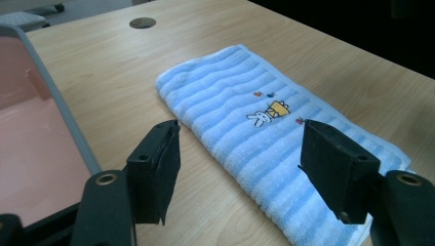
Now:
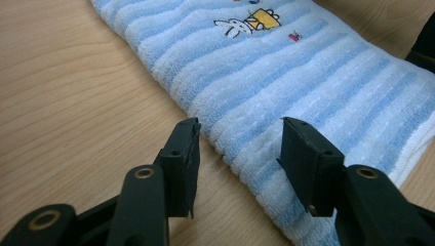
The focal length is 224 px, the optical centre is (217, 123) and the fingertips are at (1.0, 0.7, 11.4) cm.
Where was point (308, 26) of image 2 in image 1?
[308, 112]
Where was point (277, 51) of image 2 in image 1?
[288, 134]
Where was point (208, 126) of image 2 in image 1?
[250, 188]
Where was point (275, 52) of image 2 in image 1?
[287, 135]
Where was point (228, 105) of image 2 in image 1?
[261, 174]
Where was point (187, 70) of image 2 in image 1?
[234, 152]
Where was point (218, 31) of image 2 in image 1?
[249, 123]
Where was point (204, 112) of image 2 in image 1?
[247, 179]
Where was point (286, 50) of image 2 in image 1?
[294, 132]
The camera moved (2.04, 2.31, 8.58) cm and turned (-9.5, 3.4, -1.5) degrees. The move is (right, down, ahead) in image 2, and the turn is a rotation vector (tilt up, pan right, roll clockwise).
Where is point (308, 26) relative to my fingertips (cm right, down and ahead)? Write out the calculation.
In image 1: (308, 112)
Lens distortion: small
With the camera's turn undone = (308, 112) rotated by (9.5, -3.4, 1.5) degrees = (295, 77)
Shift in y = 77 − 26 = 51 px
Pixels from centre = 77 − 123 = -46 px
Depth = (focal length × move down − pixels from centre × move ahead) ÷ shift = (224 × 2.31 − (-46) × 8.58) ÷ 51 = (517.44 − (-394.68)) ÷ 51 = 912.12 ÷ 51 = 17.9 cm
Right of the camera ≈ 7.3 cm
Down from the camera ≈ -7.9 cm
From the fingertips = (right, down, depth) − fingertips = (7.3, -7.9, 17.9) − (1.0, 0.7, 11.4) = (6.3, -8.6, 6.5) cm
Between the fingers? no
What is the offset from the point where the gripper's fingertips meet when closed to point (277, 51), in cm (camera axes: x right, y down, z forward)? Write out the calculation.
In image 1: (288, 134)
Lens distortion: small
With the camera's turn undone = (288, 134) rotated by (9.5, -3.4, 1.5) degrees = (274, 99)
Shift in y = 99 − 51 = 48 px
Pixels from centre = 99 − 123 = -24 px
Depth = (focal length × move down − pixels from centre × move ahead) ÷ shift = (224 × 2.31 − (-24) × 8.58) ÷ 48 = (517.44 − (-205.92)) ÷ 48 = 723.36 ÷ 48 = 15.1 cm
Right of the camera = (x − centre x) × depth ÷ focal length = (277 − 217) × 15.1 ÷ 224 = 4.0 cm
Down from the camera = (y − centre y) × depth ÷ focal length = (51 − 123) × 15.1 ÷ 224 = -4.9 cm
From the fingertips = (right, down, depth) − fingertips = (4.0, -4.9, 15.1) − (1.0, 0.7, 11.4) = (3.0, -5.6, 3.7) cm
Between the fingers? no
